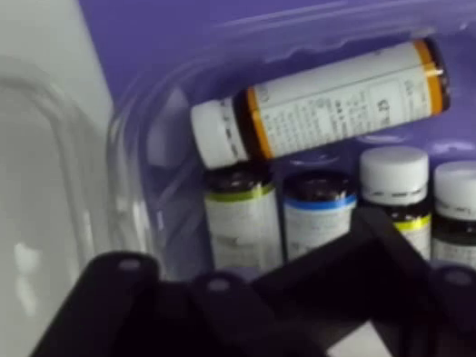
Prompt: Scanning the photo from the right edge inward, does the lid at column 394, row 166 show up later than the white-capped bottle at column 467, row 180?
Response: Yes

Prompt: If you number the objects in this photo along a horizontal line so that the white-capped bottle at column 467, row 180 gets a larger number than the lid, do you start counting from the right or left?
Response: Left

